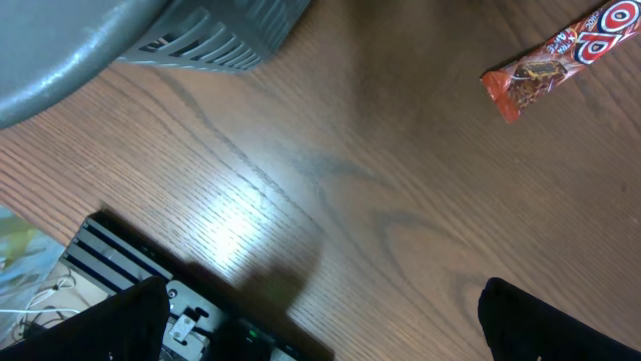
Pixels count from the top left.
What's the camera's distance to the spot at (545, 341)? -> about 0.067 m
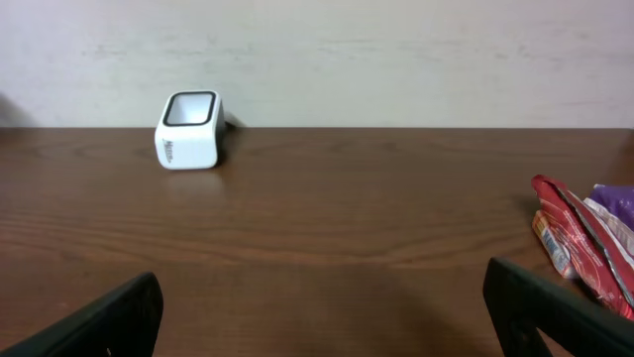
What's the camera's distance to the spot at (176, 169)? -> about 0.487 m
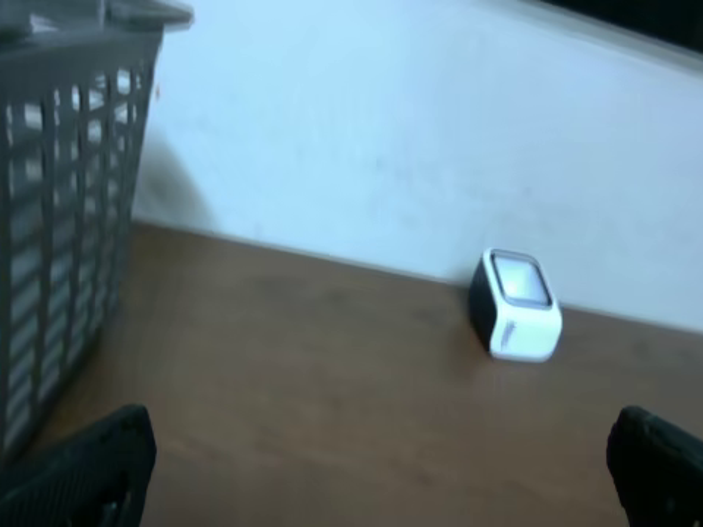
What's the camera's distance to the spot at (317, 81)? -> about 0.557 m
